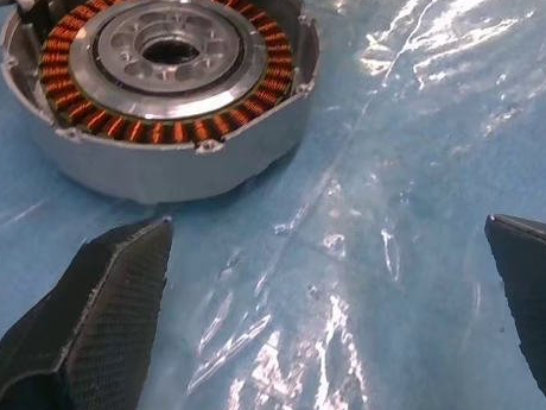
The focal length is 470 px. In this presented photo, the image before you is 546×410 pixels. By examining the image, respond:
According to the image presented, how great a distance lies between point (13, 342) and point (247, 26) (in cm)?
12.1

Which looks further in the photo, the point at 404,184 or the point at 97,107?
the point at 404,184

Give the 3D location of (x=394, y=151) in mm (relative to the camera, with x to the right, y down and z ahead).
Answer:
(43, -19, 165)

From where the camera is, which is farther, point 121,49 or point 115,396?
point 121,49

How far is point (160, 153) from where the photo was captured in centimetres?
11.5

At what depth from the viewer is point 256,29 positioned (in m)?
0.156

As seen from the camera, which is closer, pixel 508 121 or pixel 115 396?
pixel 115 396

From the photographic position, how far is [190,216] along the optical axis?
140 mm

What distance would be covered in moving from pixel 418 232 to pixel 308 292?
42mm

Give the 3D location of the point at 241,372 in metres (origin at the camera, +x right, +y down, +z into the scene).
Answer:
(-0.008, 0.041, 0.117)

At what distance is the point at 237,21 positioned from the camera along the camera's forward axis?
0.152 m

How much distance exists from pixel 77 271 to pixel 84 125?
2.50 inches

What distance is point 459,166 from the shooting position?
0.537 feet

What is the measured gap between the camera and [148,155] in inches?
4.52

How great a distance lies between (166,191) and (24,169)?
0.050m

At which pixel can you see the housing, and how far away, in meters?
(170, 79), 0.134 meters

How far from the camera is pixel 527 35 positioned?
21.6 centimetres

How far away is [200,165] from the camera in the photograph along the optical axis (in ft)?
0.396
